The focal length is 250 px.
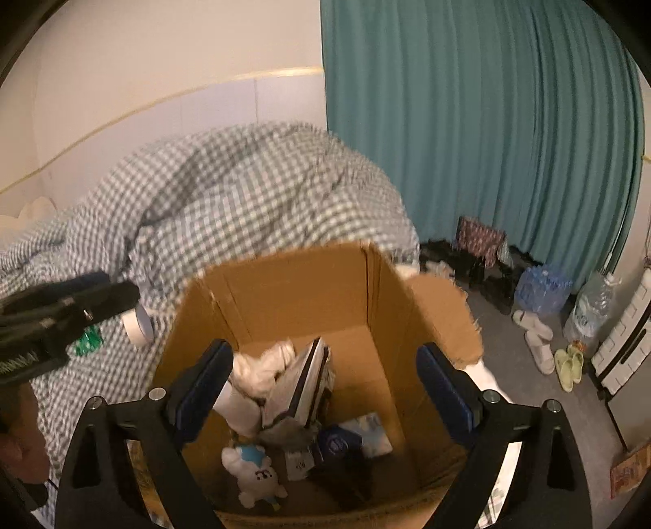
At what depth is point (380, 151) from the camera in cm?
123.4

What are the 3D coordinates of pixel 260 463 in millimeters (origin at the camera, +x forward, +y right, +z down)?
(190, -64, 188)

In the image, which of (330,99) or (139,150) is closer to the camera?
(139,150)

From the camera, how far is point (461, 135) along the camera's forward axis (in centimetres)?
120.8

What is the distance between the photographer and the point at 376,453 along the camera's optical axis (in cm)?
20.1

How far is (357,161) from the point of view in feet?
1.74

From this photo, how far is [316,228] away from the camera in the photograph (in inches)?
16.59

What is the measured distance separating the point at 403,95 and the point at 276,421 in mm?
1446

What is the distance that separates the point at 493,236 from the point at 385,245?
4.936 feet

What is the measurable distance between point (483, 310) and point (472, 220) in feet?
2.27

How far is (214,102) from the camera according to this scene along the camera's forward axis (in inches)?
36.05

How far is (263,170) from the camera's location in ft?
1.37

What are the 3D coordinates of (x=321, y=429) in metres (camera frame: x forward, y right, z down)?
(0.237, -0.005, 0.170)

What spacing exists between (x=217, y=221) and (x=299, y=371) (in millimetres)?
279

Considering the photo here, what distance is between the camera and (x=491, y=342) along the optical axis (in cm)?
100.7

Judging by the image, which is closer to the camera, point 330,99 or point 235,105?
point 235,105

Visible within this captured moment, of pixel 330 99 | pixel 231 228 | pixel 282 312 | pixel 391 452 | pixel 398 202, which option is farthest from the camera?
pixel 330 99

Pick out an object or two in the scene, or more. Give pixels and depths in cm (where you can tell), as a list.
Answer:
- open cardboard box (292, 285): 32.7 cm
- green wrapper (87, 340)
- teal curtain (480, 133): 119.3 cm
- labelled packet (296, 383): 22.6 cm
- small white plush toy (254, 472): 17.6 cm
- blue pack (339, 441): 21.6 cm
